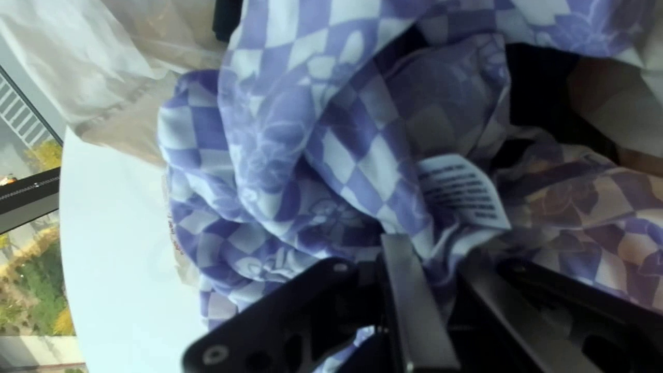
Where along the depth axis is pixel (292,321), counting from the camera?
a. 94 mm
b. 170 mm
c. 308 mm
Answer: a
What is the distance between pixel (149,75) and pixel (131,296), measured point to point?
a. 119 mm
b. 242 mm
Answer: b
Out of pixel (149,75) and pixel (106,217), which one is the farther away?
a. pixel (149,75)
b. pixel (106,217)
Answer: b
